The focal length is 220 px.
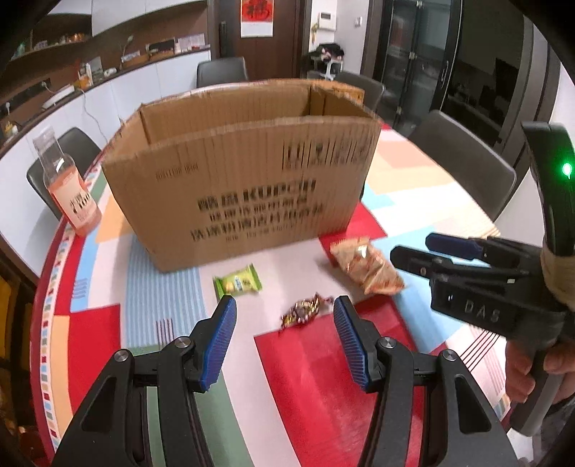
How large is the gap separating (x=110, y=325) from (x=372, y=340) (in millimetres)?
261

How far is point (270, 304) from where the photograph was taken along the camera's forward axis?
214mm

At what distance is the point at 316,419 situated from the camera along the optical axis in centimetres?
14.5

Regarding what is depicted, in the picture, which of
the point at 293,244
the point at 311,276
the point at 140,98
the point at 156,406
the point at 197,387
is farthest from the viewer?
the point at 140,98

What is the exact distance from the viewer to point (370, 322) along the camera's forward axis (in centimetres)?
9.1

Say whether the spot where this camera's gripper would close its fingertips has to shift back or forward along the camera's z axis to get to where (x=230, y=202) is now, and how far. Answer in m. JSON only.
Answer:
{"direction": "forward", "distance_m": 0.048}

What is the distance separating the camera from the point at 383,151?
1.437 feet

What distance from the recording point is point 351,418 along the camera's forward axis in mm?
144

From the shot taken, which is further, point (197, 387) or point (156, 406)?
point (156, 406)

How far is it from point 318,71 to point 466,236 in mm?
2191

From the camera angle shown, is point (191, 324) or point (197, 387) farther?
point (191, 324)

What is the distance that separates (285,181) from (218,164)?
5.8 cm

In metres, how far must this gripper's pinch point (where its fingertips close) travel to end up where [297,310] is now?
0.070

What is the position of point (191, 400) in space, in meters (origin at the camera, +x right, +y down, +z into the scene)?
(-0.030, 0.051, 0.054)

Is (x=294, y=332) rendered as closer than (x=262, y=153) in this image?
No

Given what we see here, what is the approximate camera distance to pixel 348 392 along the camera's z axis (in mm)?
160

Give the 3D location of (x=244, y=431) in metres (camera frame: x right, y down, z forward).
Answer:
(-0.034, 0.159, 0.136)

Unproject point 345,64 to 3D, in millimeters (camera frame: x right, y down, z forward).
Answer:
(586, -1745, 1562)

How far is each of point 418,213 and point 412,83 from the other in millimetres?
1576

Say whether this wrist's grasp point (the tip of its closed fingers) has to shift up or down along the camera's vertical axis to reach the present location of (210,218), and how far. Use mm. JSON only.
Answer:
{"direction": "up", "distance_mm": 57}

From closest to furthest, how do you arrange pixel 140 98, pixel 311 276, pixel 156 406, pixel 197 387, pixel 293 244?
pixel 197 387 < pixel 156 406 < pixel 311 276 < pixel 293 244 < pixel 140 98

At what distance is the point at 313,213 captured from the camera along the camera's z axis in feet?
0.735

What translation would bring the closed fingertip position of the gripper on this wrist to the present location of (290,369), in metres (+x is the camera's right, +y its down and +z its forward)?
(0.005, 0.077, 0.044)

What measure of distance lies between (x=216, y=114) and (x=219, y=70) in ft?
5.029

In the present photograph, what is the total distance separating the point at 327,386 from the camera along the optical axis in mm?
165

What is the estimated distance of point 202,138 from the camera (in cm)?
12.5

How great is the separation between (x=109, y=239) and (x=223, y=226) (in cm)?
21.7
